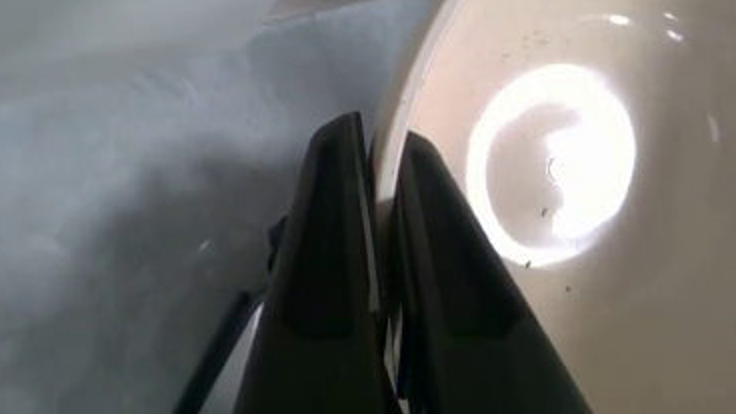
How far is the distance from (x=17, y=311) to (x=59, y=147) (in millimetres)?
175

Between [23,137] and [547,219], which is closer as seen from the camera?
[547,219]

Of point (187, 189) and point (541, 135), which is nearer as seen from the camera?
point (541, 135)

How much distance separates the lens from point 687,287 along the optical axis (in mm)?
190

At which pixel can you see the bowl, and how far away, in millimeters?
(727,167), 186 millimeters

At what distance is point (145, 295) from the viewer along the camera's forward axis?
0.697 metres

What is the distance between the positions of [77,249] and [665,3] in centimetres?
63.4

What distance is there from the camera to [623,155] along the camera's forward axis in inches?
7.31

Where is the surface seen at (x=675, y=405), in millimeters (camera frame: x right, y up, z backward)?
(80, -52, -178)

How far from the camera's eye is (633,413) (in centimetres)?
17.7

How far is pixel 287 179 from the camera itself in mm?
750

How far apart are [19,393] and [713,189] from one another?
2.260 ft

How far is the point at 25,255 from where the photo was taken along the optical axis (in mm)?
644

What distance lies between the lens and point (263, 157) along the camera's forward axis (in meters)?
0.736

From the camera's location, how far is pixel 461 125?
16.6 centimetres

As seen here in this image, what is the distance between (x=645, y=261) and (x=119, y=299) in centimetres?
61.1

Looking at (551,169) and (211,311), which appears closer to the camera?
(551,169)

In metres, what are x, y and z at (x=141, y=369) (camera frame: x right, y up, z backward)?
(-0.251, -0.178, -0.706)
